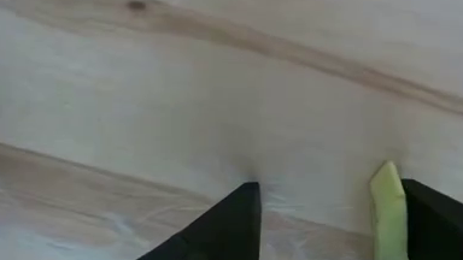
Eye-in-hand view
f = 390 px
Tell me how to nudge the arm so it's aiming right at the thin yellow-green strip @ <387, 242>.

Right by 1.6 cm and down by 0.9 cm.

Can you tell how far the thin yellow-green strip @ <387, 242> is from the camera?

10.3 cm.

